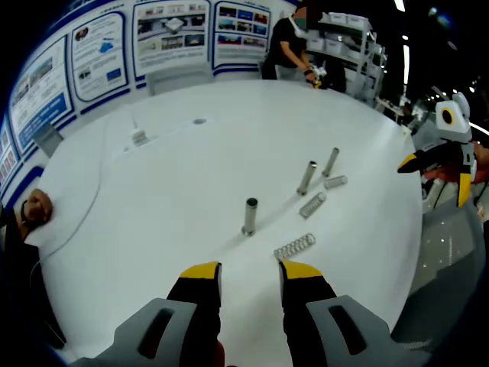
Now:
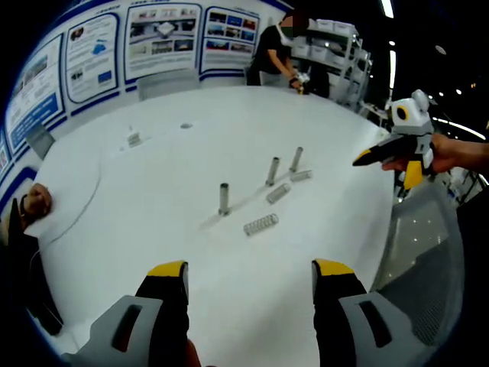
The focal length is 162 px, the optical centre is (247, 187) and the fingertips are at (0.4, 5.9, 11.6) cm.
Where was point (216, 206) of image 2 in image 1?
[239, 225]
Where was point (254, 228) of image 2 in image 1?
[287, 253]
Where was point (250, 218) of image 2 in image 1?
[281, 240]
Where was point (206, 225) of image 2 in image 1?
[228, 247]
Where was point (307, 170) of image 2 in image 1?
[341, 175]
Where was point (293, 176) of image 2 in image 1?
[327, 182]
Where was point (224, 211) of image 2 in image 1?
[248, 230]
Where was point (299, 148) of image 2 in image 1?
[335, 149]
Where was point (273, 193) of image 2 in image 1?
[308, 205]
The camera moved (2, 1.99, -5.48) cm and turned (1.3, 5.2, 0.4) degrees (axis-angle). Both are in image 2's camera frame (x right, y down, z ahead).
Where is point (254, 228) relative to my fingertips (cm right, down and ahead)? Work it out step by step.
Match in image 1: (287, 253)
Lens distortion: too large to triangulate
Depth by eye ~ 22.9 cm
Right of the camera ~ 1.1 cm
Down from the camera ~ 6.1 cm
From the fingertips = (right, down, depth) - fingertips = (1.1, 6.1, 22.9) - (0.4, 5.9, 11.6) = (0.7, 0.2, 11.3) cm
Between the fingers? no
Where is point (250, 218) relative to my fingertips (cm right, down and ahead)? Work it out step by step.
Match in image 1: (281, 240)
Lens distortion: too large to triangulate
Depth by eye ~ 24.4 cm
Right of the camera = (x - centre x) * depth / focal length = (250 - 247) * 24.4 / 162 = 0.5 cm
Down from the camera = (y - centre y) * depth / focal length = (218 - 187) * 24.4 / 162 = 4.7 cm
From the fingertips = (right, down, depth) - fingertips = (0.5, 4.7, 24.4) - (0.4, 5.9, 11.6) = (0.1, -1.2, 12.8) cm
Between the fingers? no
